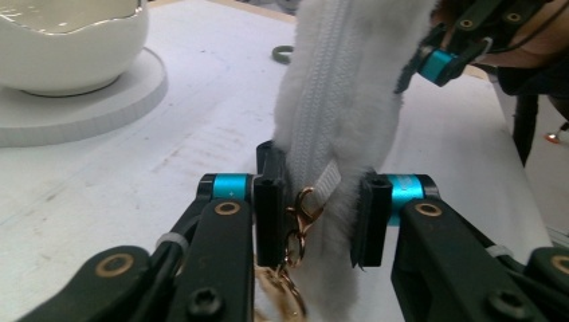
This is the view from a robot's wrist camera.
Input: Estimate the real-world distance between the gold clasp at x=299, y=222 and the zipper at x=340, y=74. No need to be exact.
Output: Close to 50 millimeters.
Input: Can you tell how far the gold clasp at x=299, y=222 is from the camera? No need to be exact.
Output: About 99 millimeters from the camera.
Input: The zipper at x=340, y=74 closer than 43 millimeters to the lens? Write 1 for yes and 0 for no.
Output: 0
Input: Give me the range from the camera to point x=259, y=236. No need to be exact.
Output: It's roughly 89 millimeters from the lens.
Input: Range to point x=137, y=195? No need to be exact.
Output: I'd say 179 millimeters.
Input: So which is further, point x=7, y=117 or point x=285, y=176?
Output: It's point x=7, y=117.
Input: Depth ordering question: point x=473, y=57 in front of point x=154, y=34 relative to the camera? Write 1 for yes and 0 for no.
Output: 1
